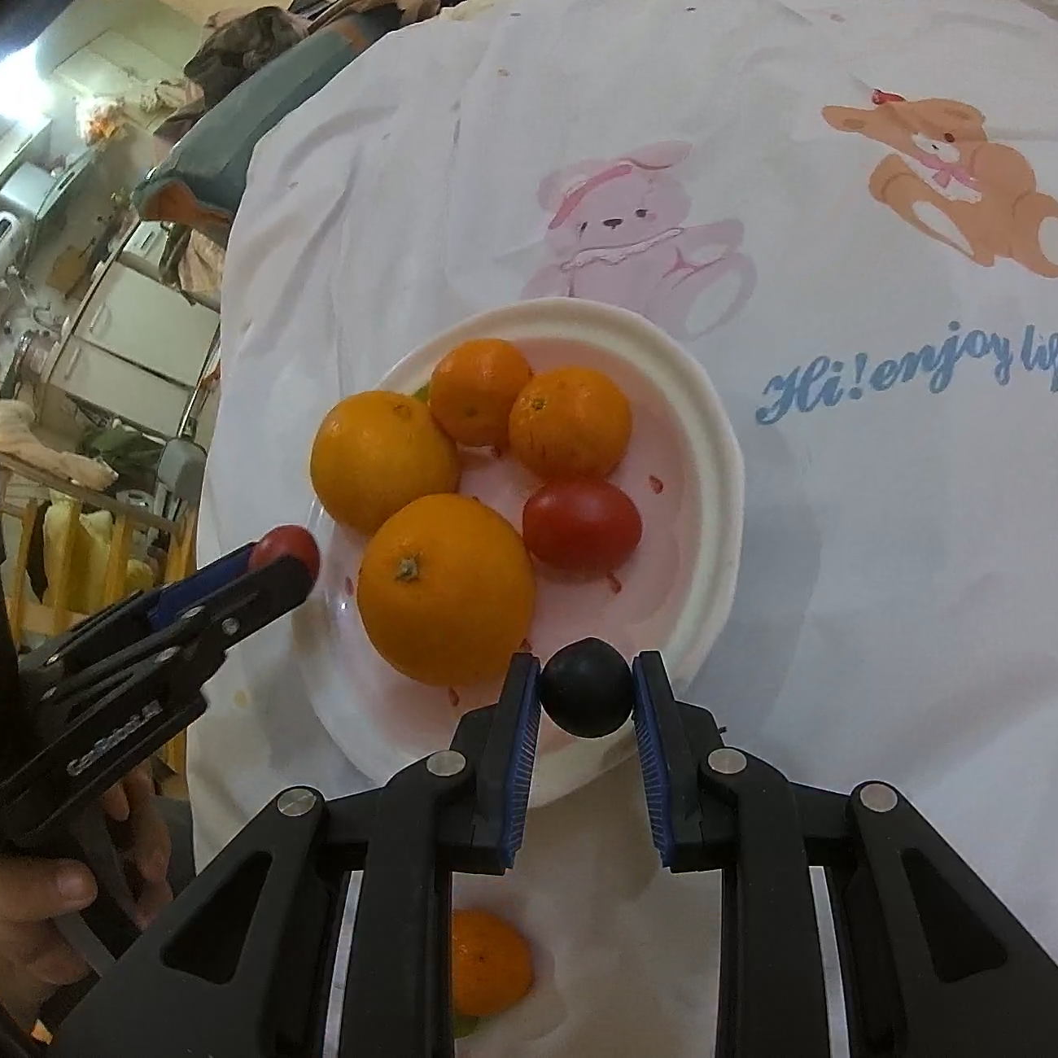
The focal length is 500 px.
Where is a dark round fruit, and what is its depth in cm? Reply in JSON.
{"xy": [588, 686], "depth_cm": 11.0}
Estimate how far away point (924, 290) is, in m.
0.13
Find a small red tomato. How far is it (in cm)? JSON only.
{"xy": [581, 521], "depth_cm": 15.5}
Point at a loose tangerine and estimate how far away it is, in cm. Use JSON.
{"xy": [488, 959], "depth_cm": 12.5}
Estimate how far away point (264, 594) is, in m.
0.14
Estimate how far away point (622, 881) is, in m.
0.14
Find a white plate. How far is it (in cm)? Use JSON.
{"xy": [710, 455], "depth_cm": 14.6}
